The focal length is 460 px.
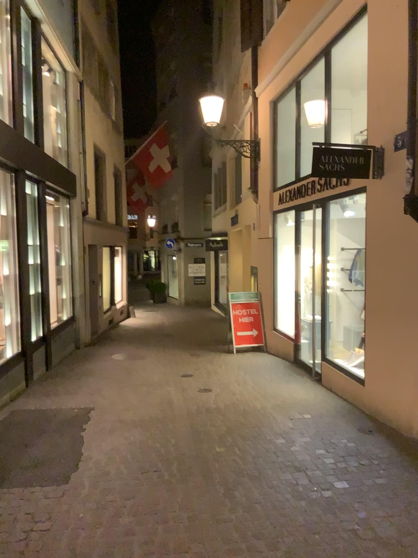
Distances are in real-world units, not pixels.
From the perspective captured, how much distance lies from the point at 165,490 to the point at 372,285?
2844 mm

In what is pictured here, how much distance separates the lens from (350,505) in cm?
304

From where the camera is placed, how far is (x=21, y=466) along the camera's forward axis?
373cm

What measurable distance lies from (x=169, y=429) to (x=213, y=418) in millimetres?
534

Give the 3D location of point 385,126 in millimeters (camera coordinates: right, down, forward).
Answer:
(1705, -1407, 4453)

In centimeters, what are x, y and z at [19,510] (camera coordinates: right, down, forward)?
(-125, 157, 306)

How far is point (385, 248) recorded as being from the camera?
461 centimetres

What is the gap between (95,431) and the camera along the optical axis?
178 inches

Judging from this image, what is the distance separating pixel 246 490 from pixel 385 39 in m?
4.14

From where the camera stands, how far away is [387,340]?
4613 mm

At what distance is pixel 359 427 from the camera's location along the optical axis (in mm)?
4562

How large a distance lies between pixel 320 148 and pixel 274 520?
3273 mm

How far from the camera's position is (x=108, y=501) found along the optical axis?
3.18m

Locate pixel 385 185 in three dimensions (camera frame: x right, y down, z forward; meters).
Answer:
(1.73, -0.86, 4.53)

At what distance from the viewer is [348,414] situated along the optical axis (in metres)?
4.95

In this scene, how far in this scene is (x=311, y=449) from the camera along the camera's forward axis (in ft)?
13.1
